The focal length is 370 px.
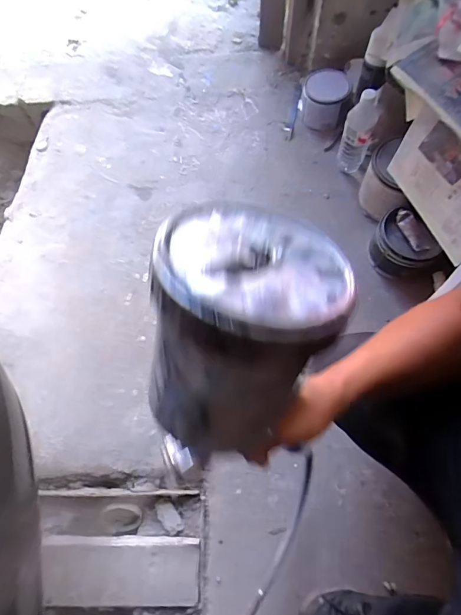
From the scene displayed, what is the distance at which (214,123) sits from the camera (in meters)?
1.106

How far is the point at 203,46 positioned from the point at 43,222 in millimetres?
801

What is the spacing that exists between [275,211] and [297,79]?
490 millimetres

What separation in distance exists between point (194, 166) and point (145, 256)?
0.308 metres

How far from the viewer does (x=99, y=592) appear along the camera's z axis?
2.256ft

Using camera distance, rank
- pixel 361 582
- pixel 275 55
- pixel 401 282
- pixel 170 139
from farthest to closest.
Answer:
pixel 275 55, pixel 170 139, pixel 401 282, pixel 361 582

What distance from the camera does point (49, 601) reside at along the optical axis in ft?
2.294

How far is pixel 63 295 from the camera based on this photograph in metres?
0.919

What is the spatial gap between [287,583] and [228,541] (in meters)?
0.127

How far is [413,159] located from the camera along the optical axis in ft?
2.289

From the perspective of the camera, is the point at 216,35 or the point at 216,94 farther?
the point at 216,35

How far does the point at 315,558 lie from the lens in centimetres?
69.2

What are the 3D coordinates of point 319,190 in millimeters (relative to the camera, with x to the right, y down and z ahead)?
(241, -314, 999)

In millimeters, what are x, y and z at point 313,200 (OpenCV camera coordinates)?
(223, -284, 990)

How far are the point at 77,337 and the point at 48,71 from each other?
0.990m

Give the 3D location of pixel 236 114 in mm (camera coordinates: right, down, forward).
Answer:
(17, -579, 1113)

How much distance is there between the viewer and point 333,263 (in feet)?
0.608

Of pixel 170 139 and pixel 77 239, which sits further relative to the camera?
pixel 170 139

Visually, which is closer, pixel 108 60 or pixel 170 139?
pixel 170 139

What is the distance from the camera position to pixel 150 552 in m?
0.701

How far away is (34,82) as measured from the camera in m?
1.205

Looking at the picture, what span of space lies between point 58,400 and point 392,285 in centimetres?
81.9

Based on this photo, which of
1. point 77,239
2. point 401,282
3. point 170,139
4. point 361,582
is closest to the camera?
point 361,582
